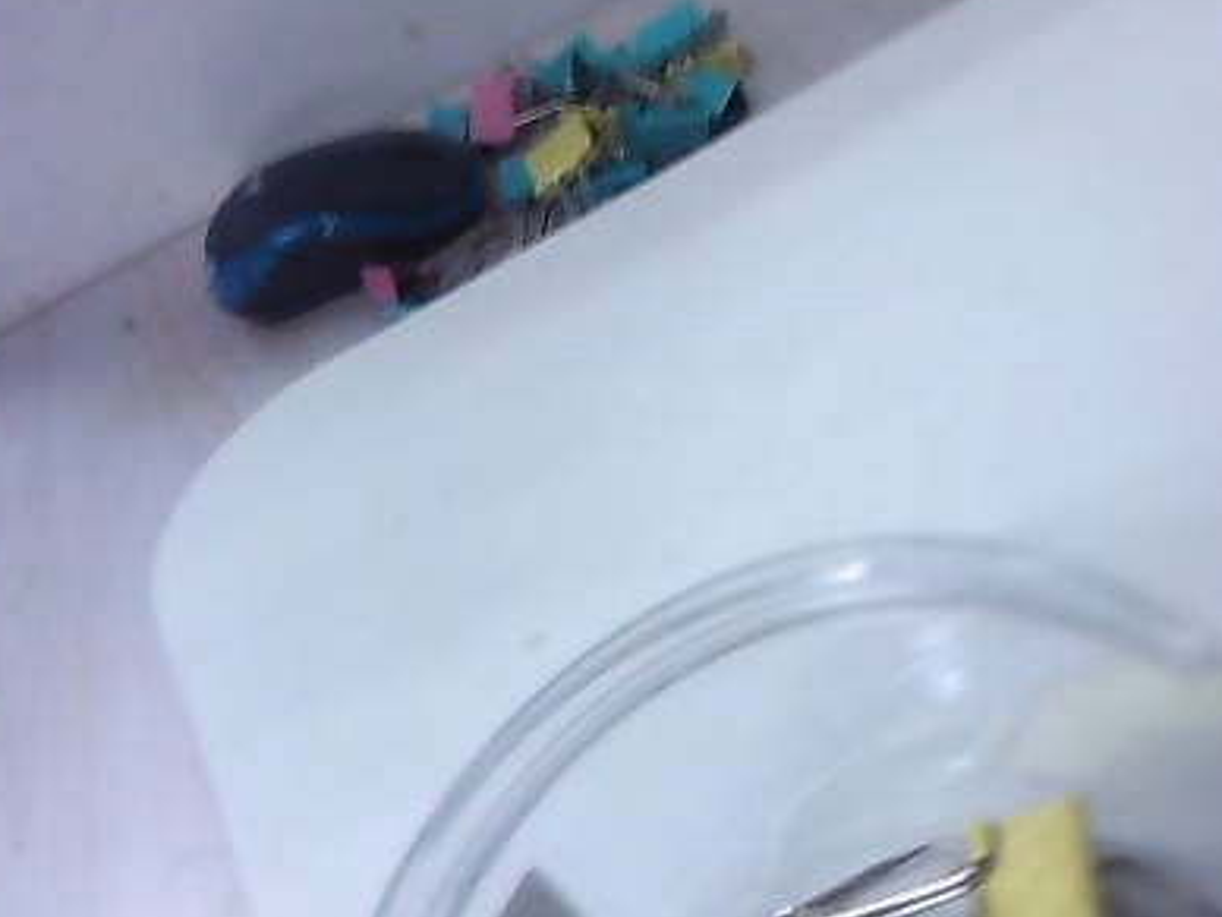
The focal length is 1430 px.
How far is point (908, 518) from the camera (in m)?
0.248
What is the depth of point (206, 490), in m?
0.332
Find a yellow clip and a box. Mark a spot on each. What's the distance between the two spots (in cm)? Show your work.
Yellow clip: pixel (1044, 902), depth ≈ 18.1 cm
Box: pixel (615, 666), depth ≈ 16.4 cm
Difference across the image ≈ 6.2 cm
Depth difference = 18.1 - 16.4 = 1.7 cm
Total distance = sqrt(difference across the image^2 + depth difference^2) = sqrt(6.2^2 + 1.7^2) = 6.4 cm
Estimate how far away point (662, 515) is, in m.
0.271
